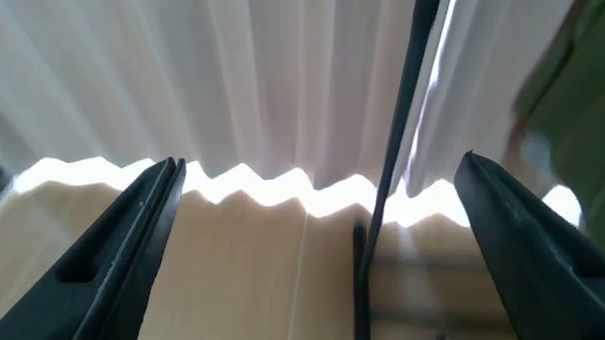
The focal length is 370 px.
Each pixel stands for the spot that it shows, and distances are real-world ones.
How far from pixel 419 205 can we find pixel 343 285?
0.349 metres

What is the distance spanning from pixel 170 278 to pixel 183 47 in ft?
2.114

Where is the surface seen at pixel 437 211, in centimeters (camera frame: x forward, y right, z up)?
(114.9, 41.3, -12.7)

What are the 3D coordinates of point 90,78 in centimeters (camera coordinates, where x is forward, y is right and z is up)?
(97.0, -56.3, 24.3)

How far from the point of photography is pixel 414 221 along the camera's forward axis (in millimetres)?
1144

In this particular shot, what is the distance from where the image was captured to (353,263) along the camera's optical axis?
1.047m

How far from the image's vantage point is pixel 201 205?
1.206 meters

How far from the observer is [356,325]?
3.103 ft

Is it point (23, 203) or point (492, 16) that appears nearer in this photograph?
point (492, 16)

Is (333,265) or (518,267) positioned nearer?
(518,267)

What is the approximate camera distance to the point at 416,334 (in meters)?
0.941

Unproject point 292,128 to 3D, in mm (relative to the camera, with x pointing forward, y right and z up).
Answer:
(1047, -31, 115)

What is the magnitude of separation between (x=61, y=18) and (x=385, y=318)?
107.8 cm

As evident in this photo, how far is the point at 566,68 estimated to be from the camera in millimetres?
774

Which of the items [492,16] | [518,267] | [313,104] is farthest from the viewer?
[313,104]

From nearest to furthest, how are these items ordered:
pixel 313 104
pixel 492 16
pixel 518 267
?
pixel 518 267, pixel 492 16, pixel 313 104

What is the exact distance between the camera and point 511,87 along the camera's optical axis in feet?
2.719

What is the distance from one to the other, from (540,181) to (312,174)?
63.1 centimetres

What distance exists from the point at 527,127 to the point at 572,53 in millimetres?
195

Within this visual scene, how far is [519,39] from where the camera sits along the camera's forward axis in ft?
2.461

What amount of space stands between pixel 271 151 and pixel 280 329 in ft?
1.617

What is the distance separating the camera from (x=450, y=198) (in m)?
1.142

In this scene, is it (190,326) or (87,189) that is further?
(87,189)
